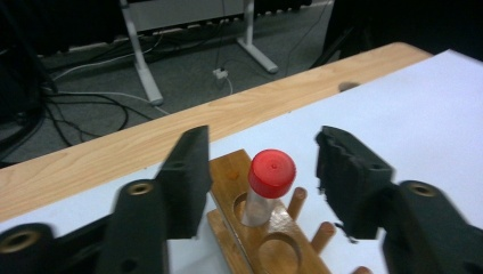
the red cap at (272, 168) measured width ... 2.0cm.
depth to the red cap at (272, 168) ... 11.1cm.
